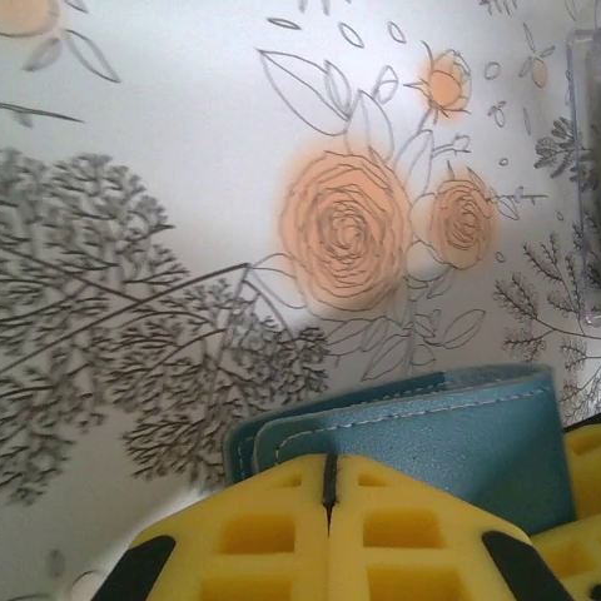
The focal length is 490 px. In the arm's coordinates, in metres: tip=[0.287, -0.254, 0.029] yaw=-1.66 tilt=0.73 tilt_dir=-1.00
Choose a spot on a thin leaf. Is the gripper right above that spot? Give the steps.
Thin leaf: pixel (83, 46)
Spot straight below the gripper: (276, 453)
Gap right in the picture ≈ -0.038 m
Gap up in the picture ≈ 0.080 m
Picture right, in the arm's axes = (cos(yaw), sin(yaw)) = (cos(-1.66), sin(-1.66)) = (-0.089, -0.996)
Picture up, in the arm's axes = (-sin(yaw), cos(yaw)) = (0.996, -0.089)
Move = gap right × picture right + gap up × picture up = -0.038 × (-0.089, -0.996) + 0.080 × (0.996, -0.089) = (0.083, 0.031) m
Target = tip + move = (0.287, -0.254) + (0.083, 0.031) = (0.370, -0.223) m
Length of the move = √(0.083² + 0.031²) = 0.089 m
Lined up (within 0.02 m)? 0.089 ≥ 0.02, so no
